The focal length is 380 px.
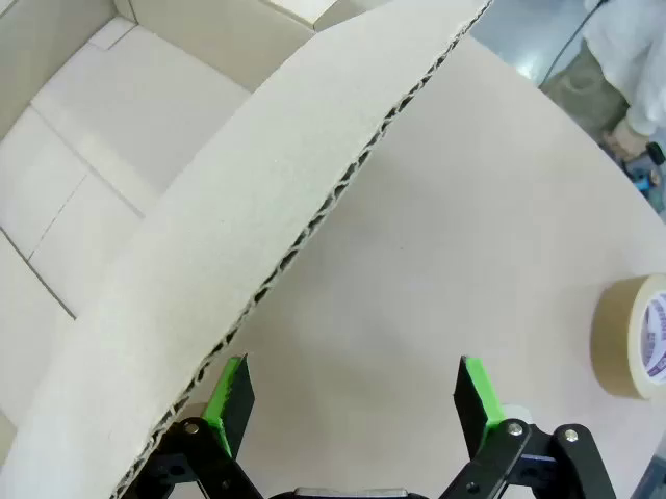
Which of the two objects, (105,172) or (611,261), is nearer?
(105,172)

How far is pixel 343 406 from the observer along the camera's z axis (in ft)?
0.786

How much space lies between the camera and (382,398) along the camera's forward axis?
243 millimetres

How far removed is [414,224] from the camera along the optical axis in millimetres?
264

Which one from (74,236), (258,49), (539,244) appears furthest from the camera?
(539,244)

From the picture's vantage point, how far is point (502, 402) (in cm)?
25.2

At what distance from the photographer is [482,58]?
0.297m

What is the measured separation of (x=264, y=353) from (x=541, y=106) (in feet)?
1.052

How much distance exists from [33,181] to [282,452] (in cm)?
29.1

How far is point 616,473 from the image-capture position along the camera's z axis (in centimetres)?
25.1

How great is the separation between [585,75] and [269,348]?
808 millimetres

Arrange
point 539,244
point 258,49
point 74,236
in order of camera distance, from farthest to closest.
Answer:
point 539,244, point 74,236, point 258,49

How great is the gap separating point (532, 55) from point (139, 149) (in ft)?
5.802

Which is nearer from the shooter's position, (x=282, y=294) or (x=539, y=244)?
(x=282, y=294)

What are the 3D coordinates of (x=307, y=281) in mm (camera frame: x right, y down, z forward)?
(-17, 15, 250)

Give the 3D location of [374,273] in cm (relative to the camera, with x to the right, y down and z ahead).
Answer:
(2.7, 1.1, 25.5)

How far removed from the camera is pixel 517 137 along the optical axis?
0.286m

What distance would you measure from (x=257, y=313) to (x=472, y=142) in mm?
211

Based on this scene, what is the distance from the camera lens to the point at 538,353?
0.260 m

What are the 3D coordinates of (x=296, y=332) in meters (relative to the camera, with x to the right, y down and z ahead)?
(-0.025, 0.049, 0.244)

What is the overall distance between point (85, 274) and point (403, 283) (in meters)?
0.229

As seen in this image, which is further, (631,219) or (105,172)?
(631,219)

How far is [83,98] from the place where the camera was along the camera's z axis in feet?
0.829
